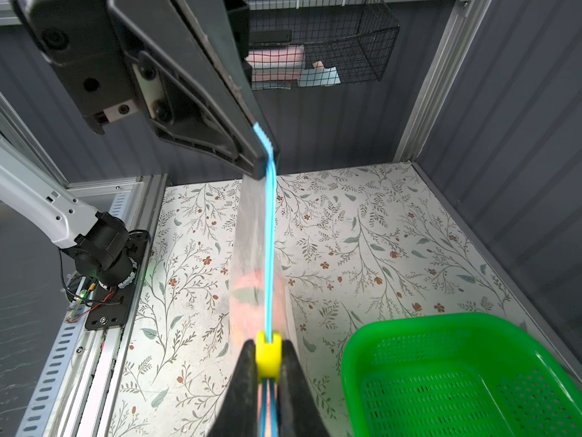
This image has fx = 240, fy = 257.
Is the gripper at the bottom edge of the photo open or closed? It is closed on the small yellow piece.
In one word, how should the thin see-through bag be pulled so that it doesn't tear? gently
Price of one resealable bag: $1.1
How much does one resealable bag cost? $1.1
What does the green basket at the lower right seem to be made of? plastic
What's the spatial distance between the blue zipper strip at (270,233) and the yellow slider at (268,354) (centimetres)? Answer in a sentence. It comes to 4 cm.
